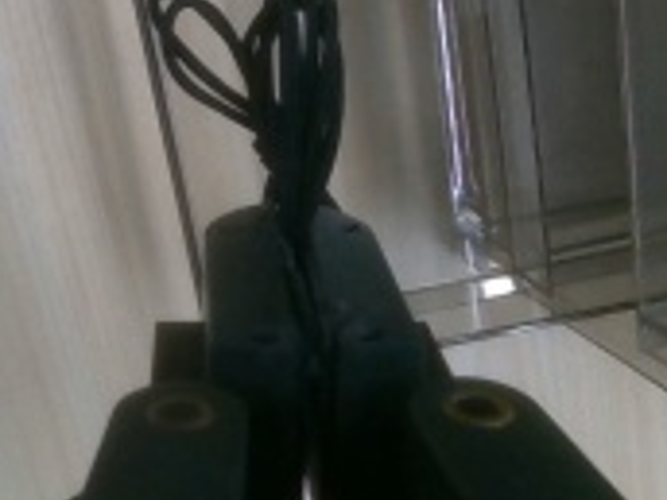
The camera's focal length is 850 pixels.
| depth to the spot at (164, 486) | 6.4 centimetres. |
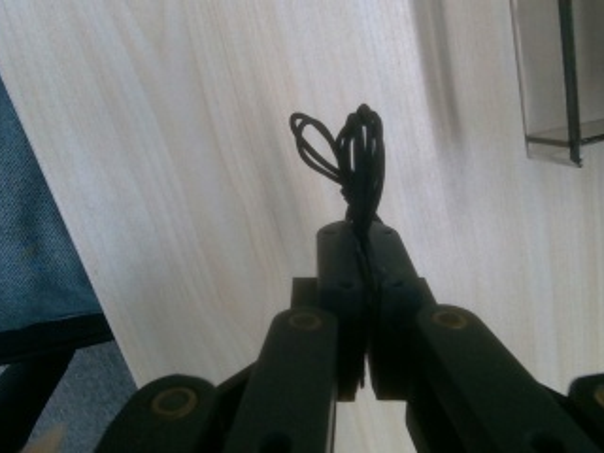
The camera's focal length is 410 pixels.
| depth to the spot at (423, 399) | 7.0 centimetres. |
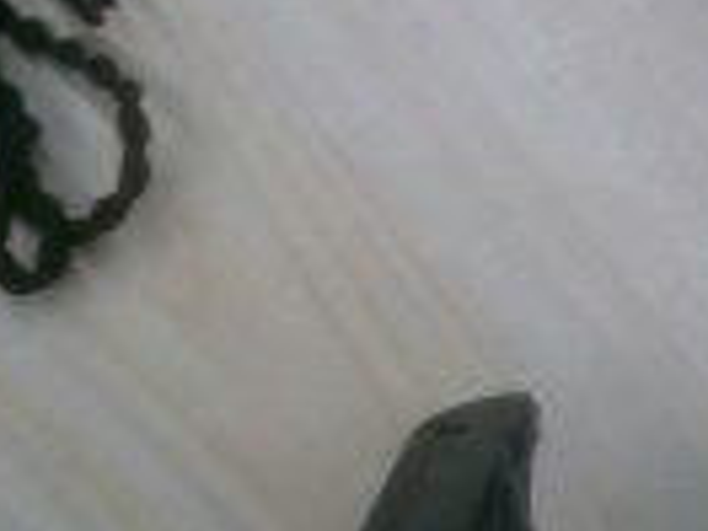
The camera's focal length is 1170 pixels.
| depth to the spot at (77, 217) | 13.0 centimetres. |
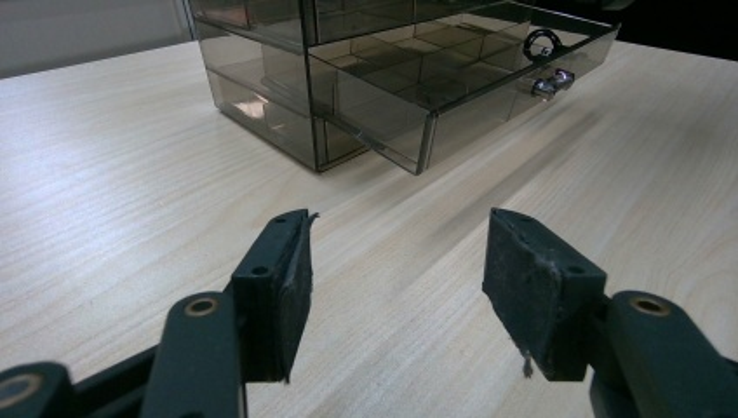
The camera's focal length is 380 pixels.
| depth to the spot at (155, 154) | 26.5 centimetres. |
